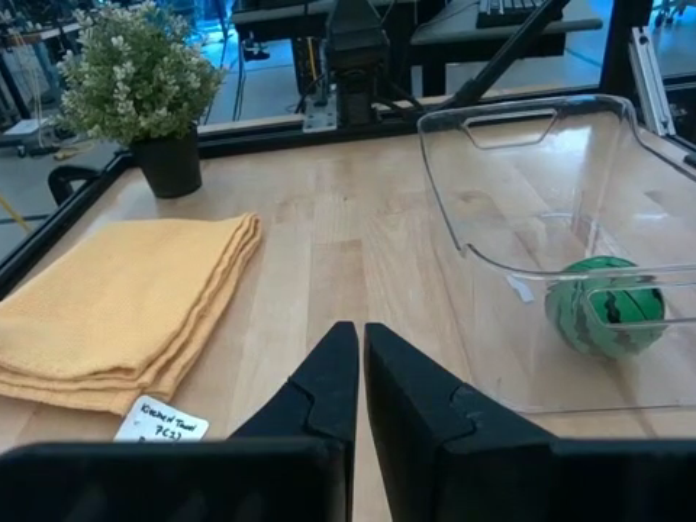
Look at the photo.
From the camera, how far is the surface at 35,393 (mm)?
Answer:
301 millimeters
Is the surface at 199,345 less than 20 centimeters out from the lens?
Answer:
Nope
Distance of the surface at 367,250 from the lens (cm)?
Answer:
43.7 centimeters
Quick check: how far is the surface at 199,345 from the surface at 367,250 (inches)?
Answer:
7.0 inches
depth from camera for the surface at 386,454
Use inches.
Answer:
3.4 inches
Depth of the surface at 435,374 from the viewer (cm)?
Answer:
7.8 centimeters
